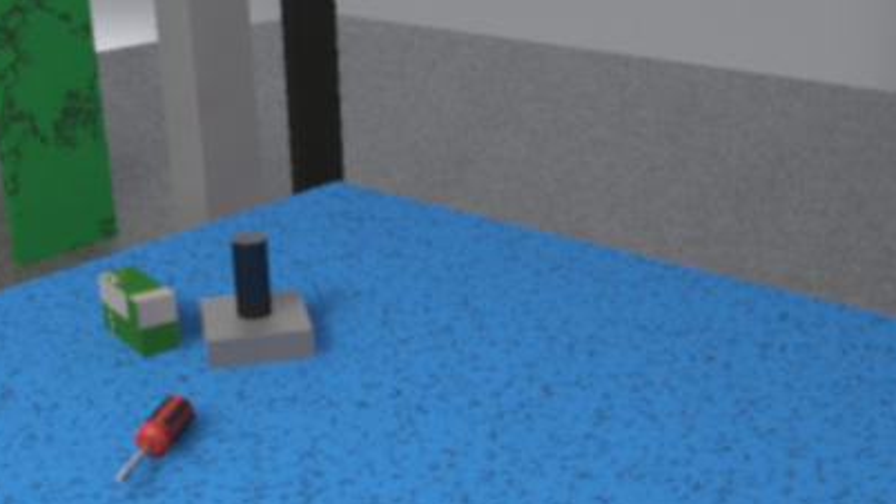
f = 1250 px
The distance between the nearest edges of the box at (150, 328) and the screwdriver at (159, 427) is 4 inches.
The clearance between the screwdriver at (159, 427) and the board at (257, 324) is 3 inches.
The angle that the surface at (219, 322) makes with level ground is 0 deg.
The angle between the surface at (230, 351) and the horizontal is 89 deg.
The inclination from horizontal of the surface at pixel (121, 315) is 90 deg.
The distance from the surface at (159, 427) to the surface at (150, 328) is 5 inches.
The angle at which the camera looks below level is 20 deg.
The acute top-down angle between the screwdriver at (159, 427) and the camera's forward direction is 11 deg.
